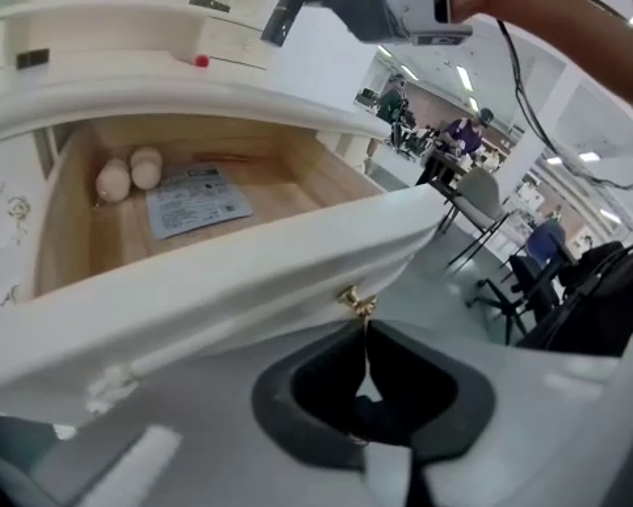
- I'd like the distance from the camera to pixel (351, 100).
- 75.3cm
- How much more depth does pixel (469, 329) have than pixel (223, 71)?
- 79.4cm
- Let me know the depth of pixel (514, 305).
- 106.8cm
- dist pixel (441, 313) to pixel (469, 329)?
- 25.5cm
